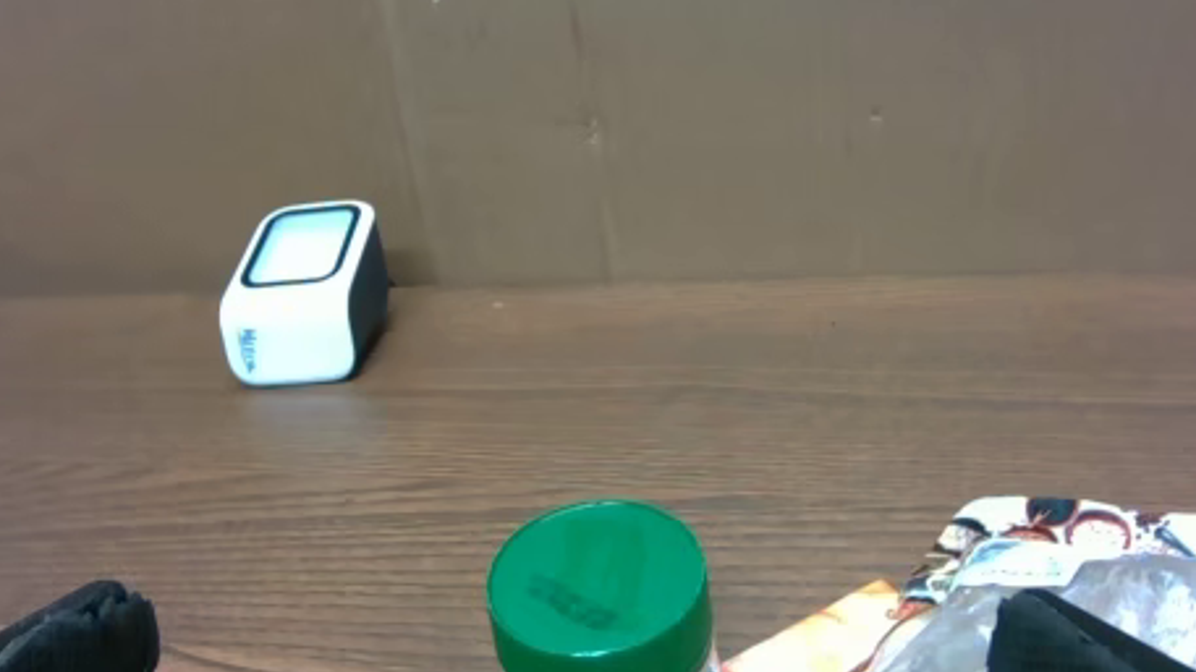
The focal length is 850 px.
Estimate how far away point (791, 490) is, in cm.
40.7
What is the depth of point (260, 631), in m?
0.365
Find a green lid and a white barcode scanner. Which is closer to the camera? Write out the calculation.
Green lid: at (600, 605), depth ≈ 24.1 cm
White barcode scanner: at (302, 307), depth ≈ 54.9 cm
Compare the depths: 24.1 < 54.9
Answer: green lid
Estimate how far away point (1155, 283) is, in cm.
54.8
